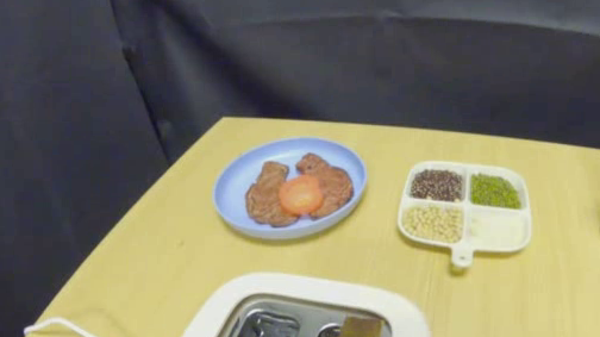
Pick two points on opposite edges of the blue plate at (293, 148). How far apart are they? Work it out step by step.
Actual span ≈ 20.4 cm
Edge pixels: (215, 204), (365, 174)
Apparent span = √((365 - 215)² + (204 - 174)²) = 153 px
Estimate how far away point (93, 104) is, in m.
0.679
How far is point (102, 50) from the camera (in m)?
0.653
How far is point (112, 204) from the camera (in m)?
0.793
